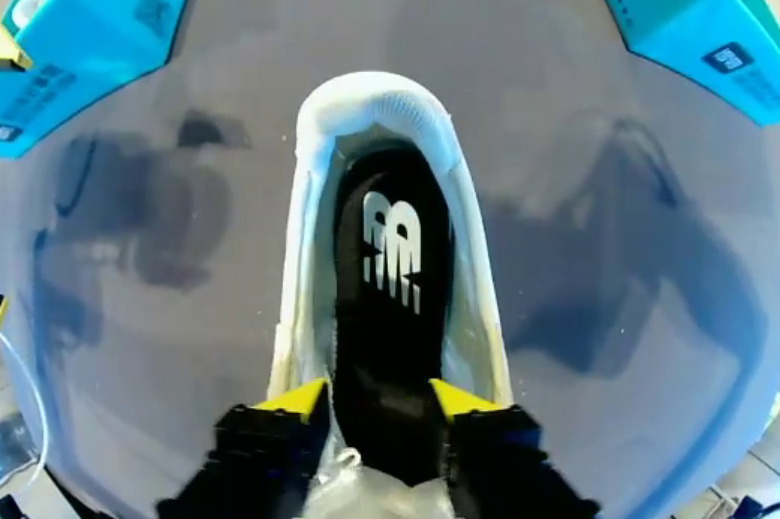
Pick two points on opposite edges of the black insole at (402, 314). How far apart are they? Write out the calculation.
True size: about 5.5 cm
Opposite edges: (336, 314), (445, 315)
Apparent size = sqrt((445 - 336)^2 + (315 - 314)^2) = 109 px
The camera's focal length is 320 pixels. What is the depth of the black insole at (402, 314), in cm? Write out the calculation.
Depth = focal length * true size / apparent size = 320 * 5.5 / 109 = 16.1 cm
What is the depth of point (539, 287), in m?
0.192
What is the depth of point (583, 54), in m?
0.171
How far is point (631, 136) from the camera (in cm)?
17.6
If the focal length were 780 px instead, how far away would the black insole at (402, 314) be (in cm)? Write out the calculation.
Depth = focal length * true size / apparent size = 780 * 5.5 / 109 = 39.4 cm
